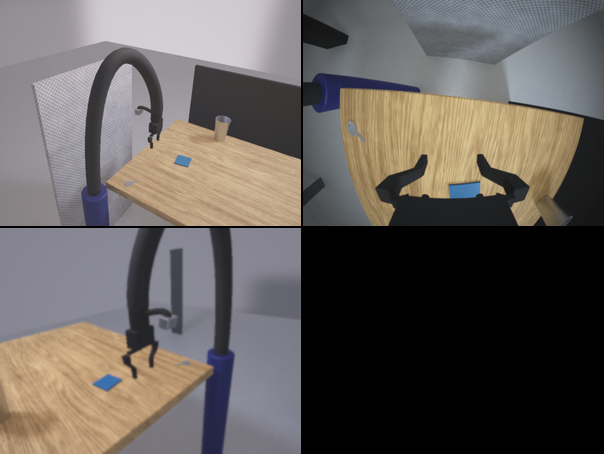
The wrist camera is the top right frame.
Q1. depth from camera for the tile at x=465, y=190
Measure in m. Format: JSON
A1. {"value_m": 0.216}

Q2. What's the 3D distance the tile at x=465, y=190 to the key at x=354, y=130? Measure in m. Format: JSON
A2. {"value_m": 0.247}

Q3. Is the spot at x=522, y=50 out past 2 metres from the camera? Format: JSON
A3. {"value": false}

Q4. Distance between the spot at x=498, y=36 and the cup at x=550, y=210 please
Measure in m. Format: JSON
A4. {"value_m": 0.710}

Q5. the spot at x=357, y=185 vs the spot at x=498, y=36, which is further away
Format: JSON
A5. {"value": "spot at x=498, y=36"}

